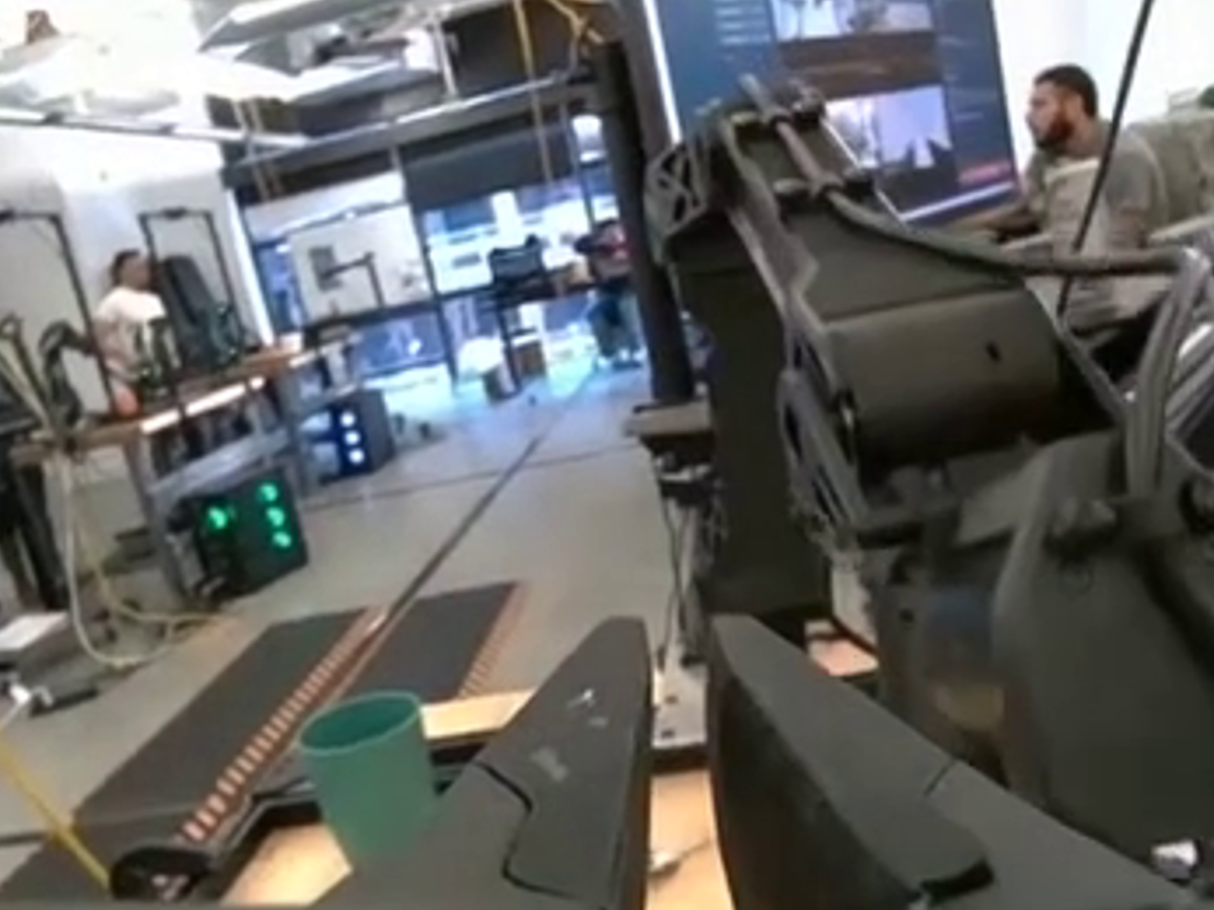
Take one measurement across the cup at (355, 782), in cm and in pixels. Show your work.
Real size ≈ 7.2 cm
Edge pixels: (316, 797), (427, 755)
Apparent size = √((427 − 316)² + (797 − 755)²) = 119 px
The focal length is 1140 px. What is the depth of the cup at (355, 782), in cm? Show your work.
Distance from the camera = focal length × real size / apparent size = 1140 × 7.2 / 119 = 69.0 cm
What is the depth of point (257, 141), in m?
6.107
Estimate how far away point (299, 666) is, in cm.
391.9
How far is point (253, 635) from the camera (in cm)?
445.5
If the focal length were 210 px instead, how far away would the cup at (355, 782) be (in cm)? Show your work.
Distance from the camera = focal length × real size / apparent size = 210 × 7.2 / 119 = 12.7 cm
